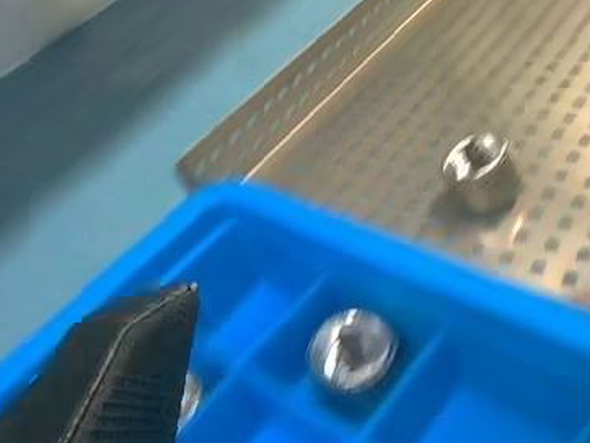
Give an estimate of the distance between the point at [528, 326] and the point at [70, 202].
a. 32 cm
b. 21 cm
c. 49 cm
Answer: a. 32 cm
Calculate the distance from the point at [92, 370] to the point at [5, 12].
a. 58 cm
b. 240 cm
c. 489 cm
d. 118 cm
Answer: a. 58 cm
For the log: distance between the point at [317, 372] and the point at [43, 240]?
a. 24 cm
b. 46 cm
Answer: a. 24 cm
quick q: the point at [92, 370] farther from cam than the point at [70, 202]?
a. Yes
b. No
Answer: b. No
For this photo, is the point at [43, 240] or the point at [5, 12] closer to the camera?
a. the point at [43, 240]
b. the point at [5, 12]
Answer: a. the point at [43, 240]
